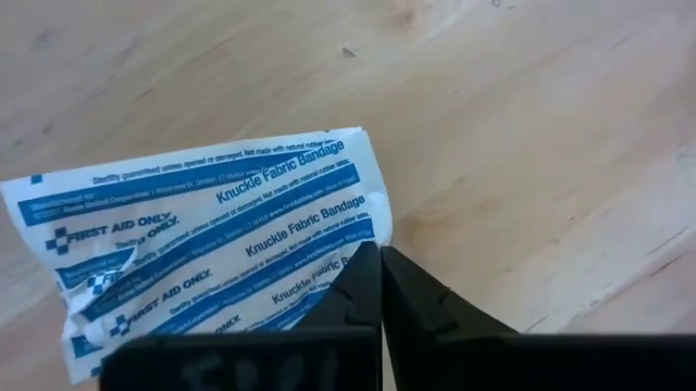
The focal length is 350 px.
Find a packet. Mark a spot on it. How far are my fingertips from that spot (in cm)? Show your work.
Where the fingertips would meet: at (383, 261), depth ≈ 11.0 cm
Packet: at (191, 240), depth ≈ 9.4 cm
Forward = object depth - fingertip depth = 9.4 - 11.0 = -1.6 cm
Right of the fingertips ≈ -5.3 cm
Down from the fingertips ≈ -0.8 cm
Total distance = √(forward² + right² + down²) = √((-1.6)² + (-5.3)² + (-0.8)²) = 5.6 cm
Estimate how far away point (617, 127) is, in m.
0.12
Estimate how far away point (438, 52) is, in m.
0.10
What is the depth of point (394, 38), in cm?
9.8
